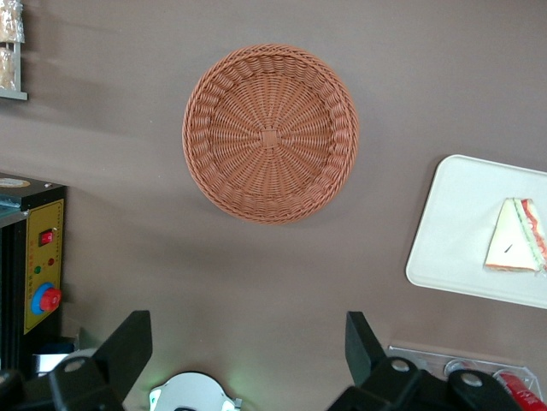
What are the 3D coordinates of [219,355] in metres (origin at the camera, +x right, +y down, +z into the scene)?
(-0.123, 0.315, 0.716)

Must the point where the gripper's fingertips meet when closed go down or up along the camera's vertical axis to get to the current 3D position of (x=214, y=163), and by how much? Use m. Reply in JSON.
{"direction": "up", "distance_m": 0.136}

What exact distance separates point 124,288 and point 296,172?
42.3cm

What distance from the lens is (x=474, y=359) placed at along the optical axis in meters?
0.716

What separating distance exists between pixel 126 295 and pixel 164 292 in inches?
3.12

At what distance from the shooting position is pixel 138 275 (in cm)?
67.2

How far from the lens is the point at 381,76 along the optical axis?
0.583m

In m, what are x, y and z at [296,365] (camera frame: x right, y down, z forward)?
(0.044, 0.338, 0.721)

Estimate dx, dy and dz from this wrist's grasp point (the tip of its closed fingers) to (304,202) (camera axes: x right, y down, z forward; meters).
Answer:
(0.064, -0.066, 0.432)

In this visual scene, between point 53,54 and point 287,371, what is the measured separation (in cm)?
76.3

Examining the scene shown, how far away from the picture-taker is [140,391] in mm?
738

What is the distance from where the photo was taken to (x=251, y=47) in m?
0.517

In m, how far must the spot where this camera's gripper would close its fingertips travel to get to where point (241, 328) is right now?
0.575

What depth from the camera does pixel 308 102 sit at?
579 mm

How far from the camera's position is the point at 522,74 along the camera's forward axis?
582 mm

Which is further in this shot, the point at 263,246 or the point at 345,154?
the point at 263,246

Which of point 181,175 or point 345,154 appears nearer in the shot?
point 345,154

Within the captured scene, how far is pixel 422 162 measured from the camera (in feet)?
2.028

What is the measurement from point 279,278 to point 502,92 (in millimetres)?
535

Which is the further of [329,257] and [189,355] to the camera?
[189,355]

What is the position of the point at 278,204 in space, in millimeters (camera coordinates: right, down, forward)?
(4, -11, 611)

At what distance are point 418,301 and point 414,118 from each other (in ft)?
1.209

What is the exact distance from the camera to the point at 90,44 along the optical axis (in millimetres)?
570

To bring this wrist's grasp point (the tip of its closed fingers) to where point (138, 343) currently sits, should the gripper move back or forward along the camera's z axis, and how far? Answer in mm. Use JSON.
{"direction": "back", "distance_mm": 28}

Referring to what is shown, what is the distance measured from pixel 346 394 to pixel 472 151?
2.139ft
